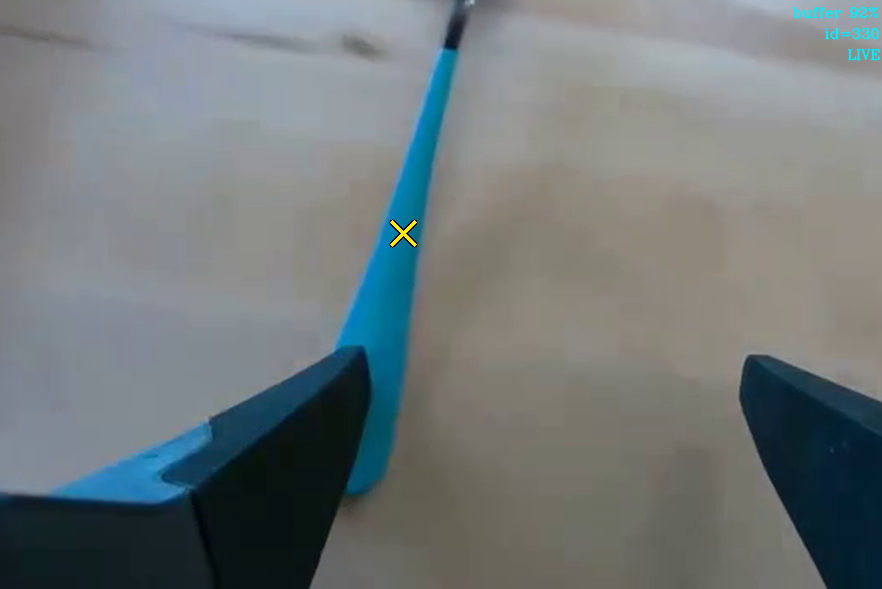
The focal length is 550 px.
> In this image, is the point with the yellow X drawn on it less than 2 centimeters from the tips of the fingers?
No.
